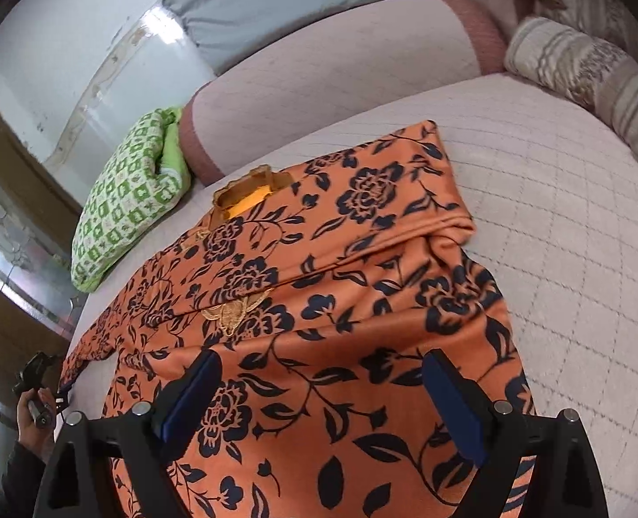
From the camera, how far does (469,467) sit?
91 millimetres

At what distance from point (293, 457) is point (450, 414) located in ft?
0.379

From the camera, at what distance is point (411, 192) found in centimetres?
22.6

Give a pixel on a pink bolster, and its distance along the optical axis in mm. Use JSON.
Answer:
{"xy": [337, 78], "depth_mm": 442}

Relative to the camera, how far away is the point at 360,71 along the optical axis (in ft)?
1.397

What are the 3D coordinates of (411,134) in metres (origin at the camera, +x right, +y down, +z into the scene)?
(0.103, -0.141, 0.270)

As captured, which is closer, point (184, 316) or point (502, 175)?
point (502, 175)

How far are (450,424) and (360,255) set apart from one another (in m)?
0.154

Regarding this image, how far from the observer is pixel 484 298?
5.66 inches

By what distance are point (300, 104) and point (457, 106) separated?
30.0cm

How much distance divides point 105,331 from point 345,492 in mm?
522

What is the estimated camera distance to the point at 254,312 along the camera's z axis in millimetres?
237

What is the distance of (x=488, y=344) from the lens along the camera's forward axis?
0.134m

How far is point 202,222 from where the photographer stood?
40.8cm

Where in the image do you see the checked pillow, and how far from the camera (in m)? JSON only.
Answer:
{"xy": [129, 200], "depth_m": 0.510}

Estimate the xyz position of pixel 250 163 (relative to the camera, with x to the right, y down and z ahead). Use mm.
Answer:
(-152, -214, 566)

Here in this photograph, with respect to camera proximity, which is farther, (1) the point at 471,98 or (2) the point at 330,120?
(2) the point at 330,120

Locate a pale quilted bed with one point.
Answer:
(579, 236)

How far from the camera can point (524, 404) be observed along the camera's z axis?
98mm

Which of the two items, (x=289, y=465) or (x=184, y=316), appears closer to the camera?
(x=289, y=465)
